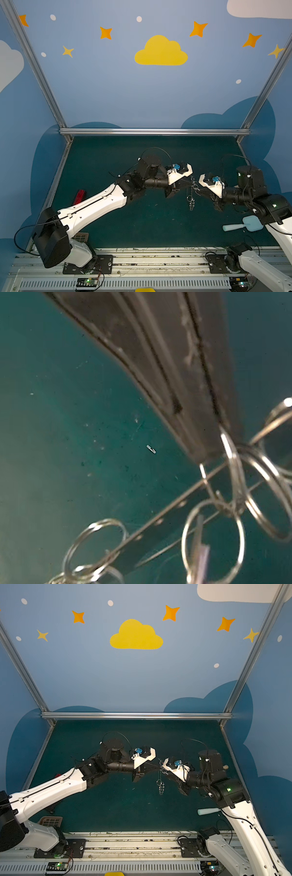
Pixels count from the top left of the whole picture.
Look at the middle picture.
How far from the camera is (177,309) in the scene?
0.229 feet

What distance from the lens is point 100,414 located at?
1.372ft

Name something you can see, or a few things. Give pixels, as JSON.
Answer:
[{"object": "flat grey plate", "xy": [160, 527]}]

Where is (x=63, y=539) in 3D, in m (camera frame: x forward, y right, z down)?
(0.363, -0.077, 0.089)

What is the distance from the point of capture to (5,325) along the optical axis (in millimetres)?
464

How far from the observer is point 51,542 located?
0.36 meters

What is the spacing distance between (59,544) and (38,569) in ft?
0.09

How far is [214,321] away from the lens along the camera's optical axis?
72 millimetres

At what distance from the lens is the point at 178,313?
0.229ft

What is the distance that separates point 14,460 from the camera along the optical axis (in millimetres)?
393

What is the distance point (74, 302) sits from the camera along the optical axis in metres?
0.10

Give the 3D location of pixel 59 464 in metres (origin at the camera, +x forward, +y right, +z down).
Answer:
(0.393, -0.089, 0.023)
